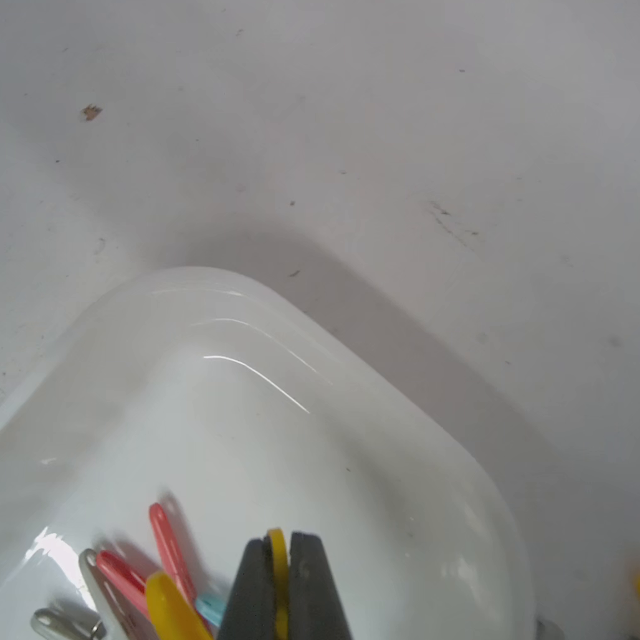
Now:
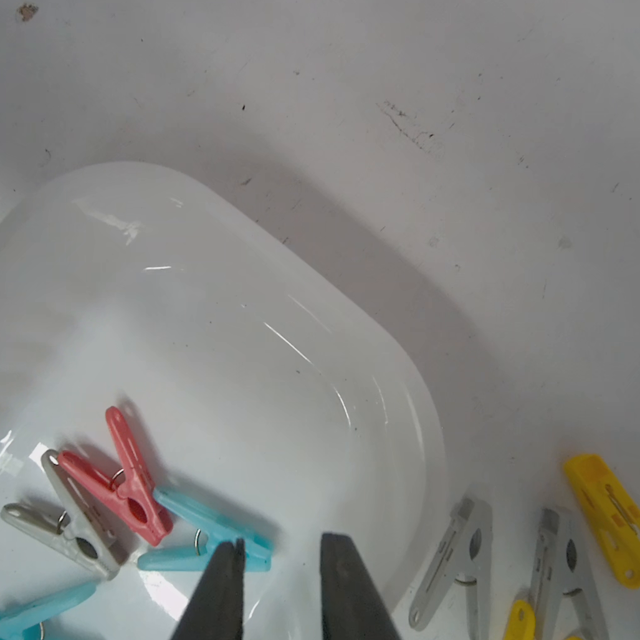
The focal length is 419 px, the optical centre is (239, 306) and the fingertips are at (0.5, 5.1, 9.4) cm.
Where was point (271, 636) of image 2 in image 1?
out of view
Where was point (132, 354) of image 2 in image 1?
[177, 446]
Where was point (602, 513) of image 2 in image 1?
out of view
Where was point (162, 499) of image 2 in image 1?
[205, 610]
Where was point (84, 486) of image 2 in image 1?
[121, 592]
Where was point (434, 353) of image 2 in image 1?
[490, 453]
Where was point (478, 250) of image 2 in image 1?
[528, 347]
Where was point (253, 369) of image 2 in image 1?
[302, 465]
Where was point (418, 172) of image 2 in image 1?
[463, 268]
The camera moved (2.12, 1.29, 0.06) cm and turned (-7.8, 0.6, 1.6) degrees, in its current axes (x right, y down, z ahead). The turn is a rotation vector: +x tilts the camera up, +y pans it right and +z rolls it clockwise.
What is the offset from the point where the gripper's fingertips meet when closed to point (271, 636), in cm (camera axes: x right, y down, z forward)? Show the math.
In image 1: out of view, so can't triangulate
Depth by eye ≈ 18.3 cm
Right of the camera ≈ 1.4 cm
Down from the camera ≈ 13.5 cm
From the fingertips = (right, down, depth) - fingertips = (1.4, 13.5, 18.3) - (0.5, 5.1, 9.4) = (0.9, 8.4, 8.9) cm
Would closing now pinch that exact spot? no
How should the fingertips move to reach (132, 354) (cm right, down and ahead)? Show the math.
In image 1: (177, 446)
Lens distortion: small
With the camera's turn undone = (177, 446) rotated by (7.8, -0.6, -1.6) degrees = (178, 387)
Shift in x = 178 - 132 = 46 px
Pixels from centre = 178 - 239 = -61 px
Depth = (focal length · move right - pixels from centre · move ahead) / shift = (419 · 2.12 - (-61) · 0.06) / 46 = (888.28 - (-3.66)) / 46 = 891.94 / 46 = 19.4 cm
Right of the camera = (x - centre x) · depth / focal length = (132 - 239) · 19.4 / 419 = -5.0 cm
Down from the camera = (y - centre y) · depth / focal length = (354 - 306) · 19.4 / 419 = 2.2 cm
From the fingertips = (right, down, depth) - fingertips = (-5.0, 2.2, 19.4) - (0.5, 5.1, 9.4) = (-5.5, -2.9, 10.0) cm
Would closing now pinch that exact spot? no
